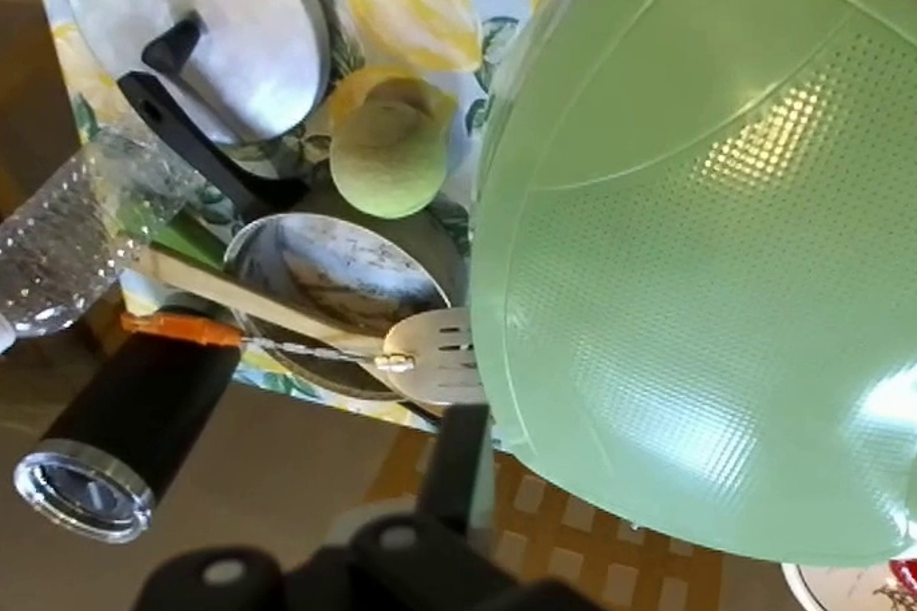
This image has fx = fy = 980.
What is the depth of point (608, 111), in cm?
30.2
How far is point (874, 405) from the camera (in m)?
0.331
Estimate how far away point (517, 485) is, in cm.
100.7
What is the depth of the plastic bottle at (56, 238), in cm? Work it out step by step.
True size ≈ 6.4 cm
Opposite edges: (23, 205), (106, 288)
Apparent size = sqrt((106 - 23)^2 + (288 - 205)^2) = 117 px
Depth = focal length * true size / apparent size = 980 * 6.4 / 117 = 53.6 cm
